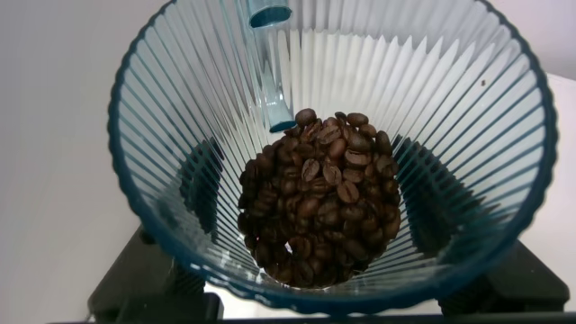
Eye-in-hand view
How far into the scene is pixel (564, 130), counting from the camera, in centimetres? Maybe 25.2 cm.
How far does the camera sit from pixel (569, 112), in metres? I'd estimate 0.262 m.
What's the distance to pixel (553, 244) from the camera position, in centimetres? The camera is 19.9 cm from pixel (553, 244).
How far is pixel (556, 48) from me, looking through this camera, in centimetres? It's 28.2 cm away.
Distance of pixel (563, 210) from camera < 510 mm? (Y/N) Y
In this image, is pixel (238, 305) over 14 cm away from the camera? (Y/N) Y
